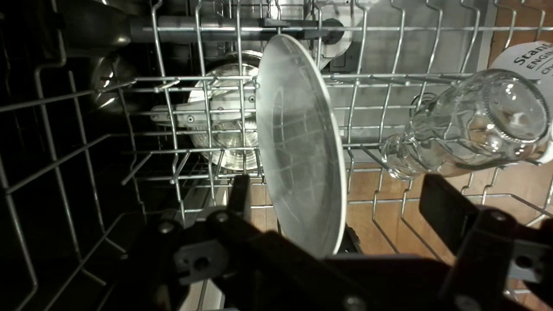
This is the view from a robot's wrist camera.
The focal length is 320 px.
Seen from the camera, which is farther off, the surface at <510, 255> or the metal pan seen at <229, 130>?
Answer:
The metal pan seen at <229, 130>, by depth.
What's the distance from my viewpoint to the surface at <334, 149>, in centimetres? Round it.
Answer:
I'd estimate 21 centimetres.
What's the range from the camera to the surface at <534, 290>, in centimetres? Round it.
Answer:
Approximately 11 centimetres.
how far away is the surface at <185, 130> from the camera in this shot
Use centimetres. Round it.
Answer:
I'd say 39 centimetres.
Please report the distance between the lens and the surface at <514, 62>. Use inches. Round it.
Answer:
The surface at <514, 62> sits about 13 inches away.
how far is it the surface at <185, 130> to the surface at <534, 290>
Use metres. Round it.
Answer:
roughly 0.35 metres
